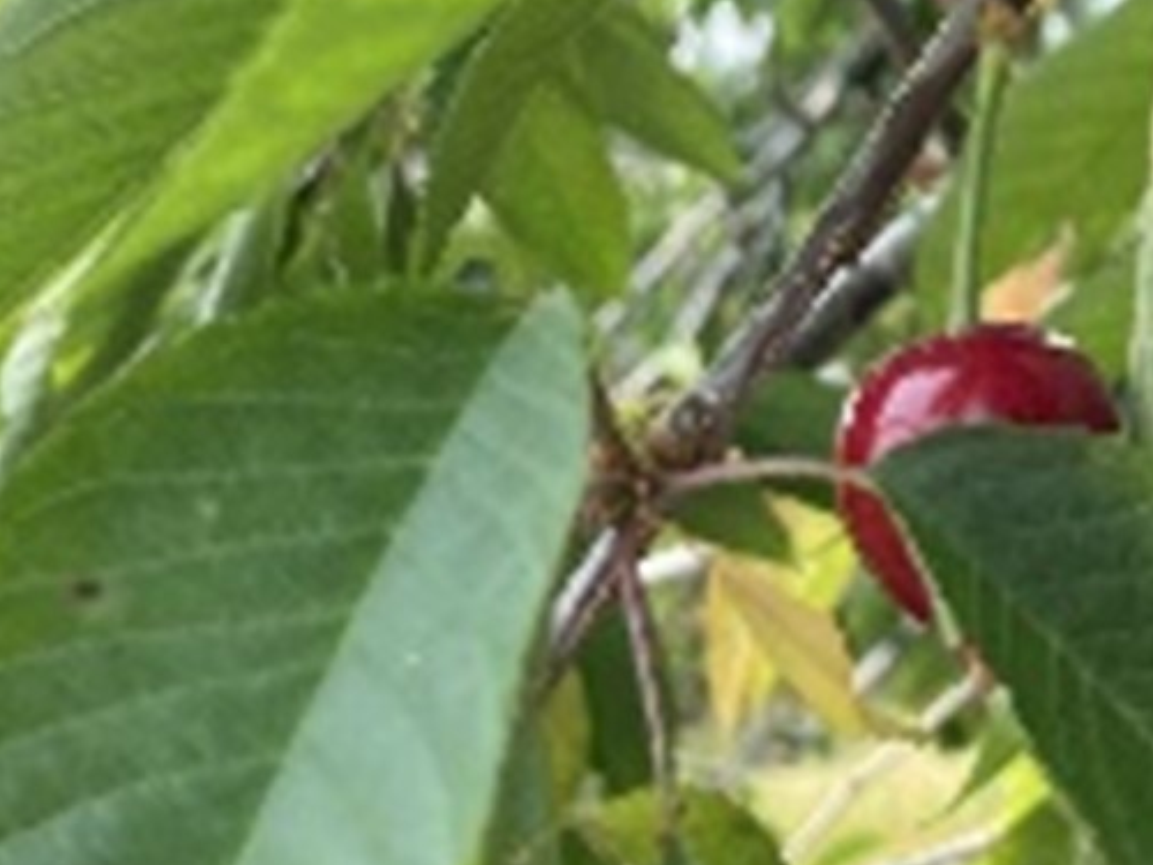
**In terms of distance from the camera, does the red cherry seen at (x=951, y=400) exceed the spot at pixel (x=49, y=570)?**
Yep

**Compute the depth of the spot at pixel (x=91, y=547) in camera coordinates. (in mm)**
437 mm

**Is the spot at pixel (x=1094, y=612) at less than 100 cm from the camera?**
Yep

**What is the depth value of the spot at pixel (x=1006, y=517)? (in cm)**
50.0 cm

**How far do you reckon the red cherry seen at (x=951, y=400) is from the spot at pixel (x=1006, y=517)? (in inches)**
1.9 in

